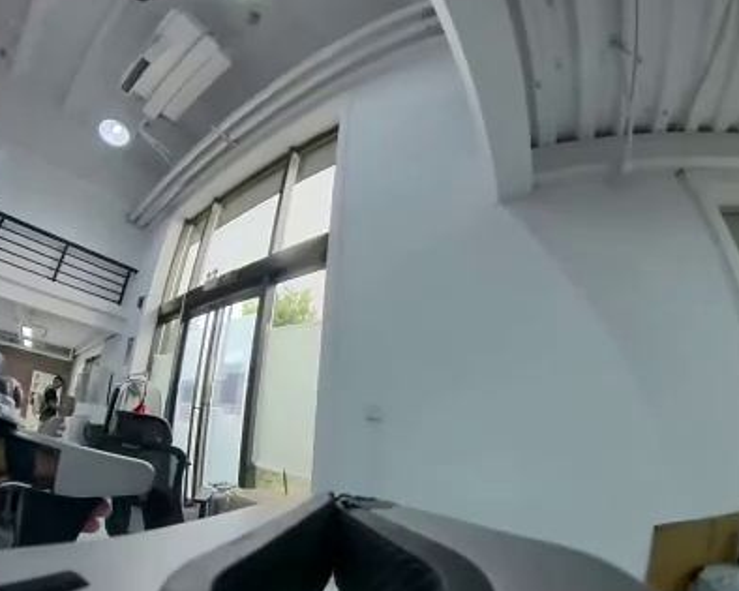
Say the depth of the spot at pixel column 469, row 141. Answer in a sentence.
Looking through the camera, the spot at pixel column 469, row 141 is about 1.89m away.
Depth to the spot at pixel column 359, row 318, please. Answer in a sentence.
In camera coordinates, the spot at pixel column 359, row 318 has a depth of 1.71m.
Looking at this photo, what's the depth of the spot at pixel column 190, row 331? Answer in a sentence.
The range from the camera to the spot at pixel column 190, row 331 is 3.31m.
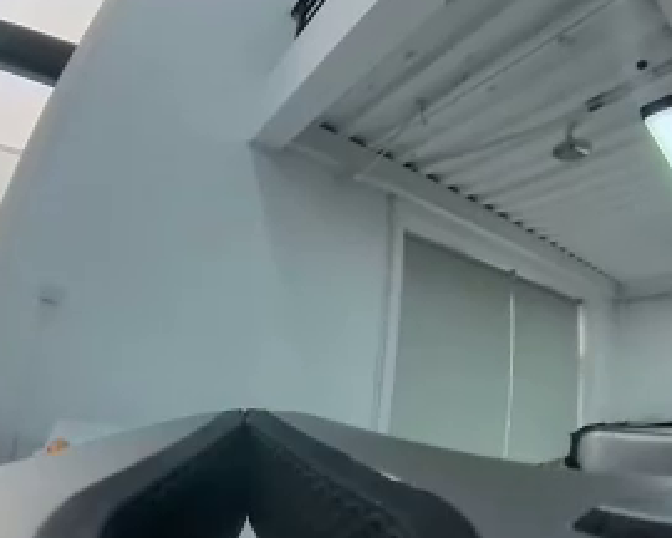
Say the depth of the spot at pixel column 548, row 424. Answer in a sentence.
Looking through the camera, the spot at pixel column 548, row 424 is about 3.91m away.
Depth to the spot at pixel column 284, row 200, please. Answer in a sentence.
In camera coordinates, the spot at pixel column 284, row 200 has a depth of 2.20m.
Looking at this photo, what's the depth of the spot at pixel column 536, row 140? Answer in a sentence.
The range from the camera to the spot at pixel column 536, row 140 is 2.28m.
